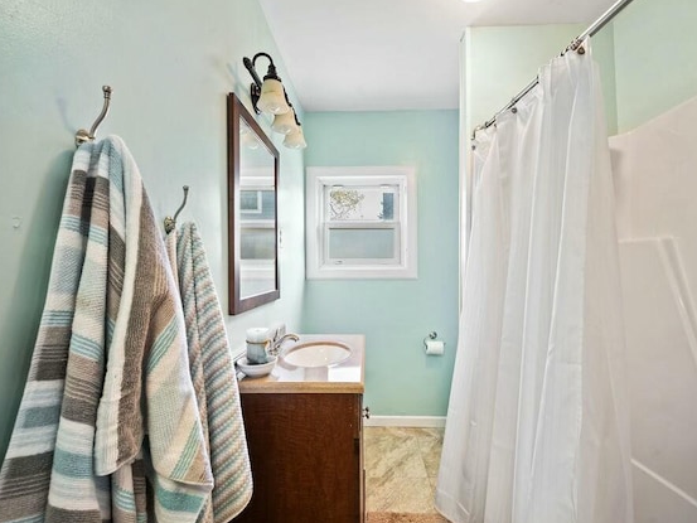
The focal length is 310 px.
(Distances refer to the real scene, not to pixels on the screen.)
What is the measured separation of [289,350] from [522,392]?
37.6 inches

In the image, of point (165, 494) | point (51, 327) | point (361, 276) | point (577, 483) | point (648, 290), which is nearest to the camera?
point (51, 327)

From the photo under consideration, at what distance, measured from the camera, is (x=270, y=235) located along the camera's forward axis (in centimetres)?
154

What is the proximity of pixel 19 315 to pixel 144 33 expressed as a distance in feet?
2.06

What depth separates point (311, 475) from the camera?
0.95 metres

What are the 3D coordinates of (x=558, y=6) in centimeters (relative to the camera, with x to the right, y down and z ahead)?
(100, -121, 143)

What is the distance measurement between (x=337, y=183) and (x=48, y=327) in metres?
2.20

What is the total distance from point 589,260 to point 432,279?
1530mm

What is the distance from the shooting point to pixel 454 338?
2297 millimetres

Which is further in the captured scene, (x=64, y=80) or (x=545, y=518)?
(x=545, y=518)

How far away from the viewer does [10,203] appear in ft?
1.49

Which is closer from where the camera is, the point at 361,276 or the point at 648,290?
the point at 648,290

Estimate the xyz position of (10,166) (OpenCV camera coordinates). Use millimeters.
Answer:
(-457, -129, 453)

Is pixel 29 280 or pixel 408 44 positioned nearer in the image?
pixel 29 280

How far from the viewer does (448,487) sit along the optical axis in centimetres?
136

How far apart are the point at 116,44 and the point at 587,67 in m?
1.17

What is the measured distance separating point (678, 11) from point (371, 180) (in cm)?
174

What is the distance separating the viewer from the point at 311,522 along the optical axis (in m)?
0.95

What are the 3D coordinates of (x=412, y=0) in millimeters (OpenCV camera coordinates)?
(294, -1167, 1387)

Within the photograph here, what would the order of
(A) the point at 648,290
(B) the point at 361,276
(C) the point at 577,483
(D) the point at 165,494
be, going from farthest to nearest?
(B) the point at 361,276
(A) the point at 648,290
(C) the point at 577,483
(D) the point at 165,494

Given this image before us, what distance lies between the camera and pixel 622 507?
79cm

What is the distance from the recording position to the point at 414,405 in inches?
92.0

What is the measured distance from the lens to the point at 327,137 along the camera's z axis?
7.91 ft
